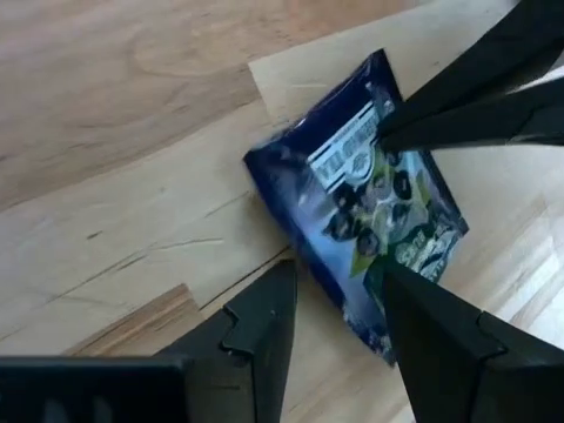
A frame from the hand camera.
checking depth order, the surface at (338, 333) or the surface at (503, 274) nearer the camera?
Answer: The surface at (338, 333).
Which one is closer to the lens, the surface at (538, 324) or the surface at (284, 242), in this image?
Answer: The surface at (284, 242).
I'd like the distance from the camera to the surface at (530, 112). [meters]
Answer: 0.094 m.
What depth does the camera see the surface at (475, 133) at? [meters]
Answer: 0.100 m.
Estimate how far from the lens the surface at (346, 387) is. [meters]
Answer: 0.112 m.
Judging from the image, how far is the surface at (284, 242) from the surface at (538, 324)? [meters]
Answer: 0.127 m.
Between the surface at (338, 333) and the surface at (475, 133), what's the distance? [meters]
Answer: 0.069 m.
